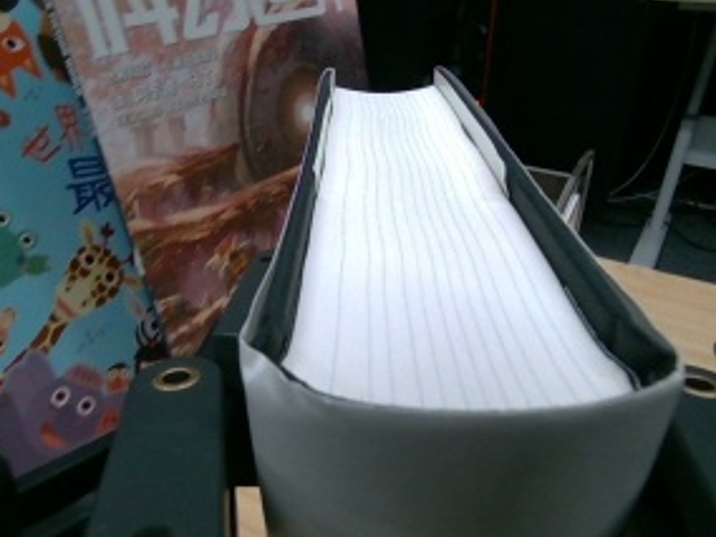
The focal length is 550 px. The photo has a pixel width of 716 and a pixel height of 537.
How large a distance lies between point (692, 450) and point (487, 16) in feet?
6.49

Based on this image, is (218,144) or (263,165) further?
(263,165)

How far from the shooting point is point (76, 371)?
0.910 feet

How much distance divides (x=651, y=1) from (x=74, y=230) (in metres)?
1.46

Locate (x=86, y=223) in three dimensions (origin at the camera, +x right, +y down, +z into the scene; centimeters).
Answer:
(-13.5, -2.3, 27.3)

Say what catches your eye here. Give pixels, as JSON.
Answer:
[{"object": "thick grey-covered book", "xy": [457, 349]}]

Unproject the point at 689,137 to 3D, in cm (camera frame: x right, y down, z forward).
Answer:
(94.8, -37.5, 155.8)

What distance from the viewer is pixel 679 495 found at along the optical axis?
0.06 metres

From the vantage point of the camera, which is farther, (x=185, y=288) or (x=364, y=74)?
(x=364, y=74)

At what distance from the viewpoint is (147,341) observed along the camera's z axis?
31.1 cm

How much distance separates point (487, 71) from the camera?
6.159 feet

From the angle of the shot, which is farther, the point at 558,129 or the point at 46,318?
the point at 558,129

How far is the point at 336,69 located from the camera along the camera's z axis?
1.072ft

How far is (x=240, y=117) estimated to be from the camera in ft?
0.90

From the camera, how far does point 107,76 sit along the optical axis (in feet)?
0.72

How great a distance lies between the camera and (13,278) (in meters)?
0.25

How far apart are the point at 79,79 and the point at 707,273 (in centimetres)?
177.4

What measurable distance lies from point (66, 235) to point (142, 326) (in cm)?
6.7
